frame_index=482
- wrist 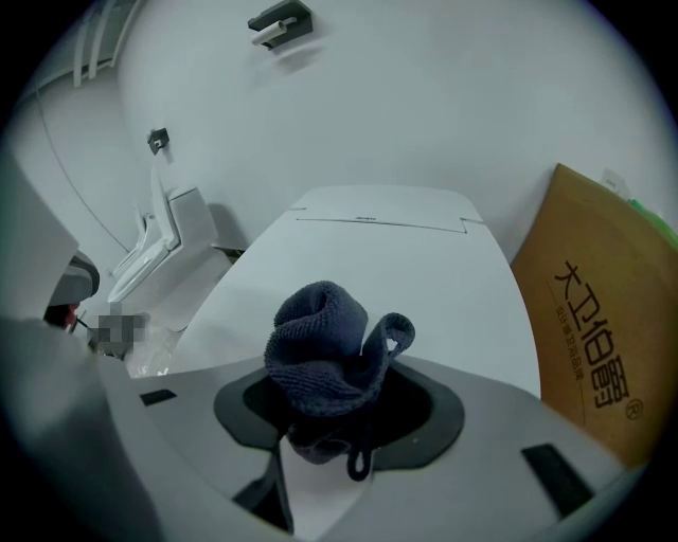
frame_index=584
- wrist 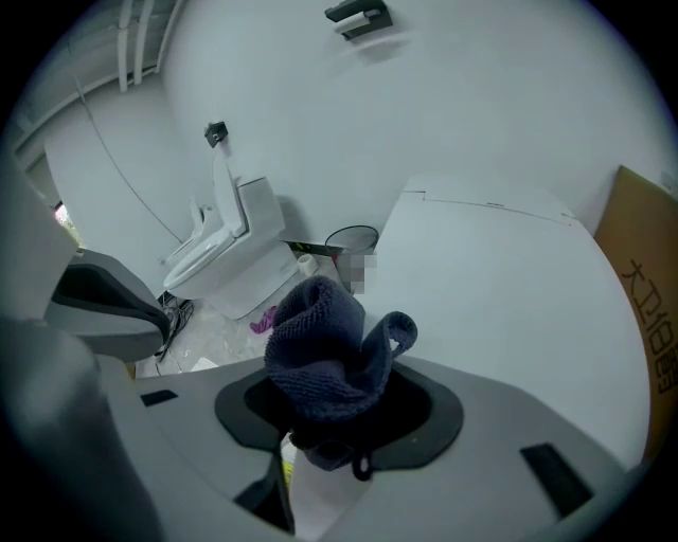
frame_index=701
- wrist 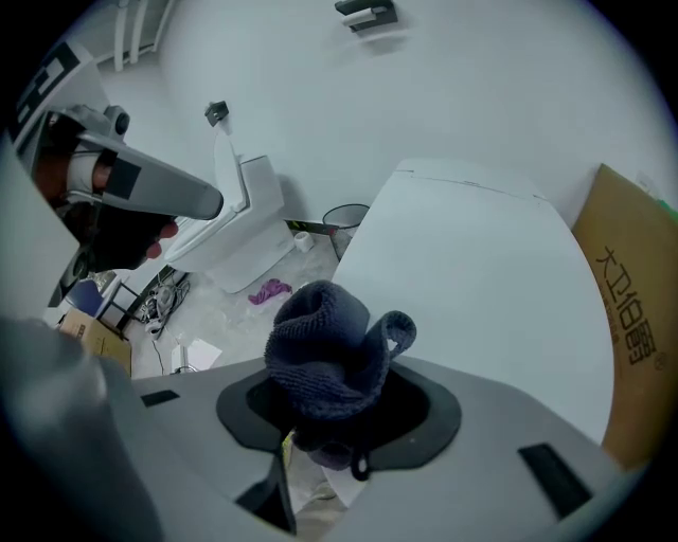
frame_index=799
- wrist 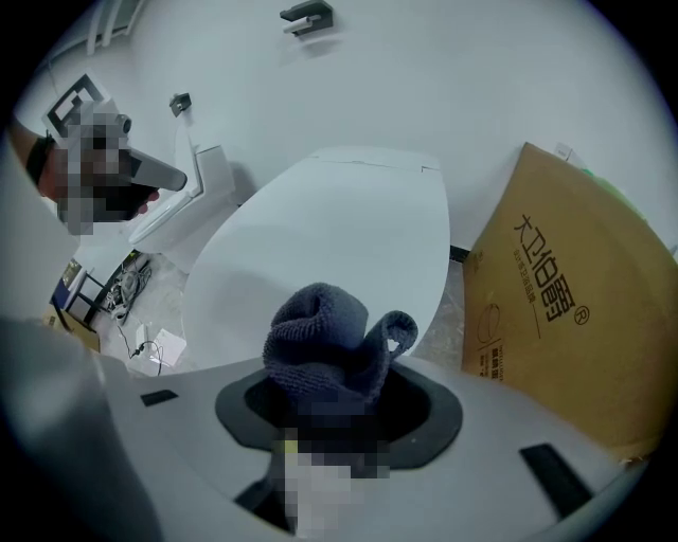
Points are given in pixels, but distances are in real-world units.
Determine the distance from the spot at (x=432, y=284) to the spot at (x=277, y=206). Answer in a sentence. They're about 269 mm apart.
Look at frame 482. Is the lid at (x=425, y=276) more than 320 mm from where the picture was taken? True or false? false
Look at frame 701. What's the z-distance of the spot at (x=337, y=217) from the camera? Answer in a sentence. I'd estimate 874 mm.
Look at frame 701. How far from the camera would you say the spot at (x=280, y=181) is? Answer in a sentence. The camera is 950 mm from the spot at (x=280, y=181).
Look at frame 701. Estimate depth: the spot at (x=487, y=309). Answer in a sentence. That's 113 mm.
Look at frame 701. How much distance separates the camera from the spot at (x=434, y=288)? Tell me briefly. Maybe 140 mm.
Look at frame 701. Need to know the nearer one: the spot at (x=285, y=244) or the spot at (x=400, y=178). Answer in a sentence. The spot at (x=400, y=178) is closest.
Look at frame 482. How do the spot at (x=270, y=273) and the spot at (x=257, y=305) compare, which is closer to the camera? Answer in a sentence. It looks like the spot at (x=257, y=305) is nearer.
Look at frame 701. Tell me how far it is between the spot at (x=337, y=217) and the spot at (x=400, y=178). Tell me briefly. Best guess: 586 mm.
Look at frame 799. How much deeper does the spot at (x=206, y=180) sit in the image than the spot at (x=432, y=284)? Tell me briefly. 513 mm.
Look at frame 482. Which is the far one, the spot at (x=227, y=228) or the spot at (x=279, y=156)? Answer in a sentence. That would be the spot at (x=227, y=228).
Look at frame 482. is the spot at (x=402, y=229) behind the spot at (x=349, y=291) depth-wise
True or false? true
